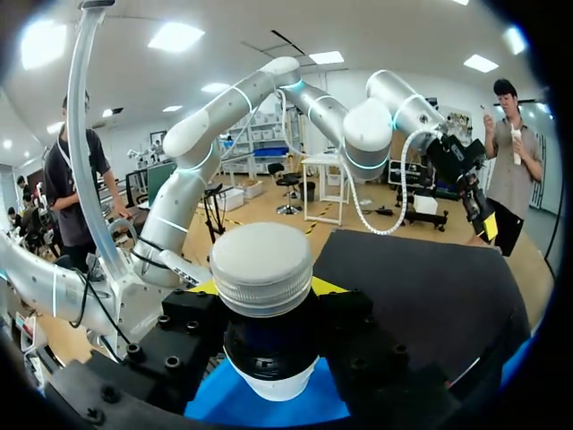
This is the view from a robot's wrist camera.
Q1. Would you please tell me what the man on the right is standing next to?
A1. He is standing next to a robot arm with a black gripper.

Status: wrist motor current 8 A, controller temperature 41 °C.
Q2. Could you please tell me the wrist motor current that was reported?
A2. The reported wrist motor current is 8 A.

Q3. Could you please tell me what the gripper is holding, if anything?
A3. The gripper is holding a dark bottle with a ribbed, light-coloured lid.

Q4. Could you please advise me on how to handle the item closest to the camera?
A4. Keep it upright and grip it firmly but gently, so that it doesn't slip or spill.

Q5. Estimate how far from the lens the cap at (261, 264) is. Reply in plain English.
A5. About 7.2 cm.

